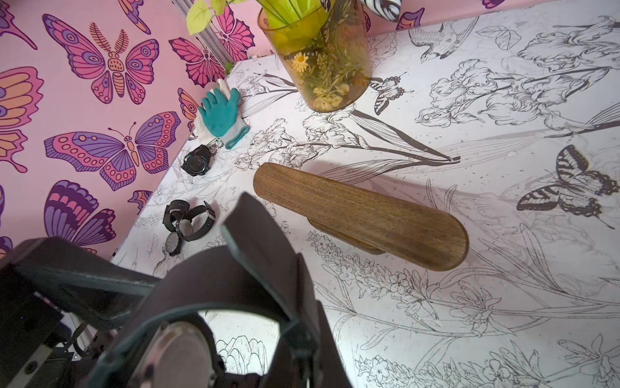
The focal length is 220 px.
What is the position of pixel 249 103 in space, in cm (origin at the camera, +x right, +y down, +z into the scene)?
(-14.4, -21.0, 57.0)

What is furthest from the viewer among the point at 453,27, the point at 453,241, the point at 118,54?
the point at 118,54

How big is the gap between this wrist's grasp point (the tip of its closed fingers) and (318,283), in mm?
211

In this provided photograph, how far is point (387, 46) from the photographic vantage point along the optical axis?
44.0cm

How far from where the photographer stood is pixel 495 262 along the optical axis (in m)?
0.23

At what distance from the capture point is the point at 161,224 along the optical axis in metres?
0.50

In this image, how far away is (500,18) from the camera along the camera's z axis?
13.93 inches

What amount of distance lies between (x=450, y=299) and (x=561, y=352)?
0.08 m

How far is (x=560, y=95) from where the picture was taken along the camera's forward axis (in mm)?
268

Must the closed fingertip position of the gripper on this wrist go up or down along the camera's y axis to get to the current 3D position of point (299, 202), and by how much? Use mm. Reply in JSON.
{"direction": "up", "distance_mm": 37}

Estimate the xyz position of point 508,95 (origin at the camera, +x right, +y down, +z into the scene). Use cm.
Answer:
(27.7, -12.0, 29.5)

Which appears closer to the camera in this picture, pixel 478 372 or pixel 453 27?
pixel 478 372

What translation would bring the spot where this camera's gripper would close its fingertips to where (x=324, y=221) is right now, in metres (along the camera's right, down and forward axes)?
(0.021, -0.018, 0.148)

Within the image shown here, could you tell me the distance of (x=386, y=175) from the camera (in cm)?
32.0

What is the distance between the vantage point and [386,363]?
229 millimetres

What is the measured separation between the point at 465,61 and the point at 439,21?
5.53 inches

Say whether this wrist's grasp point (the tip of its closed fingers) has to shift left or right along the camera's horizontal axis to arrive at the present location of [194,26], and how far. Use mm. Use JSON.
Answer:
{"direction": "left", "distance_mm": 142}

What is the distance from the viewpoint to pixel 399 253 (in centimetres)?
19.8

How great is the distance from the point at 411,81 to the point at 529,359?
36.4 cm

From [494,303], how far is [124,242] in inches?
27.98

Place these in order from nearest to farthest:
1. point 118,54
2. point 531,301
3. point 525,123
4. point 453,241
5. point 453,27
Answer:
point 453,241, point 531,301, point 525,123, point 453,27, point 118,54

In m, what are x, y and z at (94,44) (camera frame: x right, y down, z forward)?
(-0.488, -0.315, 0.504)

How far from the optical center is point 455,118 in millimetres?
313

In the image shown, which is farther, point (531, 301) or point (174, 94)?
point (174, 94)

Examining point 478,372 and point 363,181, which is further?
point 363,181

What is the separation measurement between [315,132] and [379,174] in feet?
0.52

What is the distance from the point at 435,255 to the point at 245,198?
17.3cm
